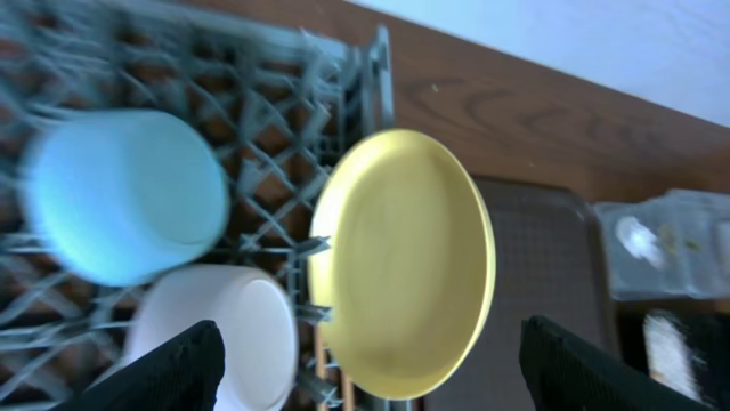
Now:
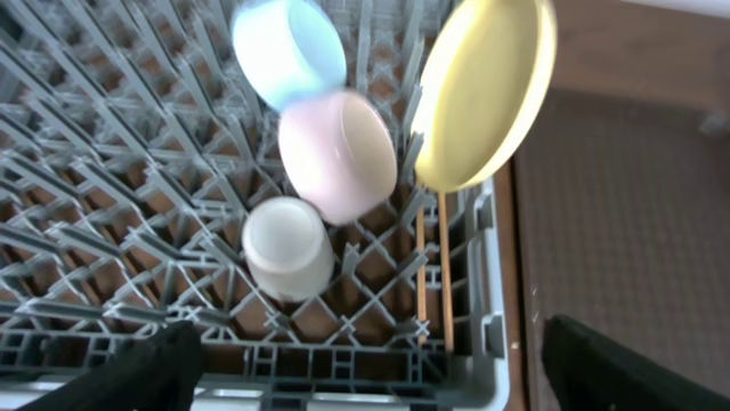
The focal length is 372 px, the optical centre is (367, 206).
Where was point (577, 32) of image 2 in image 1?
[481, 105]
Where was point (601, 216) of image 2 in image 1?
[494, 320]
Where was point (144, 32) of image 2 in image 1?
out of view
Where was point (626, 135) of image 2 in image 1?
[518, 226]
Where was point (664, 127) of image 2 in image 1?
[547, 214]
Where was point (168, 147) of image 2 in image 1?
out of view
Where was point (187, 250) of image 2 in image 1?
out of view
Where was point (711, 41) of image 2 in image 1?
[584, 119]
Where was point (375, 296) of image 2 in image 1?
out of view
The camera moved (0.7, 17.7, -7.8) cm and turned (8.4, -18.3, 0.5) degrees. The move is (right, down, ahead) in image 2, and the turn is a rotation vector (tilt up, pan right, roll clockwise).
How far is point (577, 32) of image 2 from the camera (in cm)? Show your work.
Match in image 1: (481, 105)
Lens distortion: small
With the camera's turn undone = (481, 105) rotated by (-8.4, 18.3, -0.5) degrees = (623, 149)
Parallax in y = 149 − 32 = 117 px
Pixels from centre = 149 − 206 = -57 px
Depth = (focal length × move down − pixels from centre × move ahead) ÷ parallax = (372 × 17.7 − (-57) × (-7.8)) ÷ 117 = (6584.4 − 444.6) ÷ 117 = 6139.8 ÷ 117 = 52.5 cm
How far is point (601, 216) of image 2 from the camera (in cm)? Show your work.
Match in image 1: (494, 320)
Lens distortion: small
With the camera's turn undone = (494, 320) rotated by (-8.4, 18.3, -0.5) degrees = (666, 411)
Parallax in y = 411 − 216 = 195 px
Pixels from centre = 411 − 206 = 205 px
Depth = (focal length × move down − pixels from centre × move ahead) ÷ parallax = (372 × 17.7 − 205 × (-7.8)) ÷ 195 = (6584.4 − (-1599)) ÷ 195 = 8183.4 ÷ 195 = 42.0 cm
